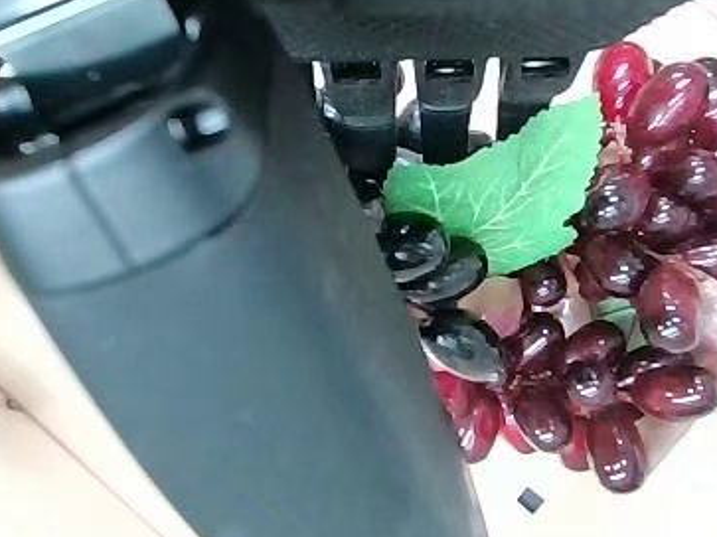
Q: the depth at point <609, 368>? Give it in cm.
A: 18 cm
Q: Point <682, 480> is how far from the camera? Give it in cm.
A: 19 cm
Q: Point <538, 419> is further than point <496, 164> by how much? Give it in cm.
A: 7 cm
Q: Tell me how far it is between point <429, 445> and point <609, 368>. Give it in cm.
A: 13 cm
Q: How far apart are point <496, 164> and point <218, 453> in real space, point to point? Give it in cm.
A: 8 cm
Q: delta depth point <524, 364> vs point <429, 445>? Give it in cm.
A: 12 cm
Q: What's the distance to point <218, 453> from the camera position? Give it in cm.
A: 7 cm
